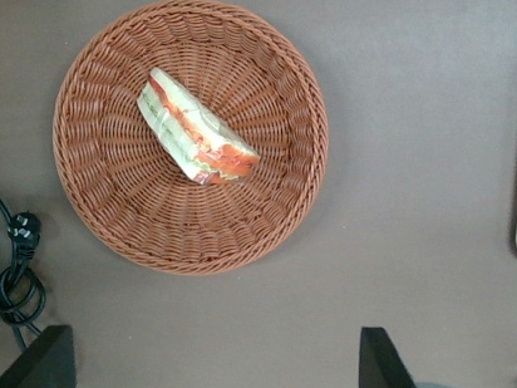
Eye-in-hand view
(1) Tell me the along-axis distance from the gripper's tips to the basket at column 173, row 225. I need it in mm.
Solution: 401mm
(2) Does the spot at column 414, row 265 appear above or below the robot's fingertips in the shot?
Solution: above
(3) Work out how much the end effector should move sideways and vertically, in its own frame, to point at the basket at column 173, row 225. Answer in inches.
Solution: left: 3.3in, down: 2.7in
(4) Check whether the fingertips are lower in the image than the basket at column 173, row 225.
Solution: yes
